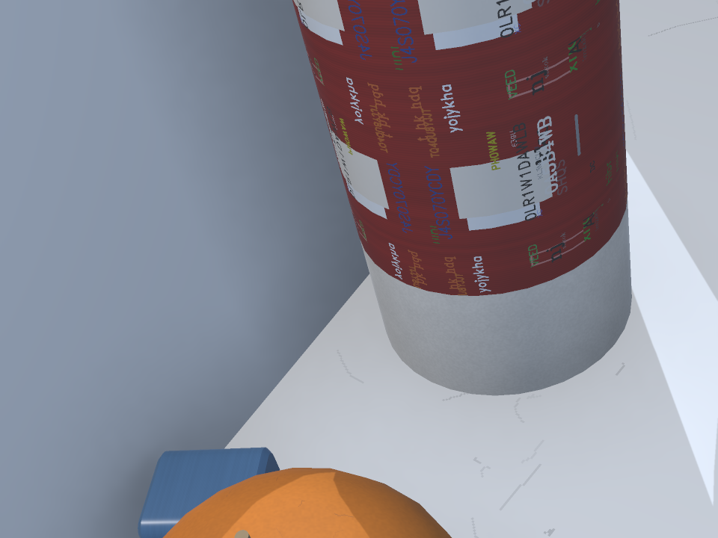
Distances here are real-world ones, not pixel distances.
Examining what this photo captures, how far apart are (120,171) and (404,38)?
7.3 centimetres

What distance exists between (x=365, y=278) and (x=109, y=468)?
11.2 cm

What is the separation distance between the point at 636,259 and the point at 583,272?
0.059 meters

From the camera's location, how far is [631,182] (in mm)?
337

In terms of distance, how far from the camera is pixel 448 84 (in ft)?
0.700

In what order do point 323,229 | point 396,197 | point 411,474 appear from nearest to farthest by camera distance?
1. point 396,197
2. point 411,474
3. point 323,229

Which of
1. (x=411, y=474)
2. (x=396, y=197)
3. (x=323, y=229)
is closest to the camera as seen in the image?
(x=396, y=197)

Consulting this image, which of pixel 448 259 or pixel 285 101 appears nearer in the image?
pixel 448 259

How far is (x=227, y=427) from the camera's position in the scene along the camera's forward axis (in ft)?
0.944

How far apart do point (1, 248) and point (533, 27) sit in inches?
4.73

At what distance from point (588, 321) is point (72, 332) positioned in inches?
5.30

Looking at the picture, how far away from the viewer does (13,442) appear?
0.224 meters

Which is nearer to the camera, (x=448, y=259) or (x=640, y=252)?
(x=448, y=259)

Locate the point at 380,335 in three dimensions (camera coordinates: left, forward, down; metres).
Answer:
(-0.007, 0.309, 0.021)

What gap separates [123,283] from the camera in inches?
9.43

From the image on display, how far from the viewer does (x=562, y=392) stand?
0.278 m

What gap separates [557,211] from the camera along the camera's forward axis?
0.790ft

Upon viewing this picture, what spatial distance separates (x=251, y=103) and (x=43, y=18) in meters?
0.069

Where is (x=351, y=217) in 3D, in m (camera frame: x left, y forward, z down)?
(0.002, 0.314, -0.016)

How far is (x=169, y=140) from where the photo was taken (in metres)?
0.241

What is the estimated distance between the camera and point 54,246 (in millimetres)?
220

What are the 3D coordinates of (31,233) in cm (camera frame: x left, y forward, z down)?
(7.0, 21.4, -0.8)
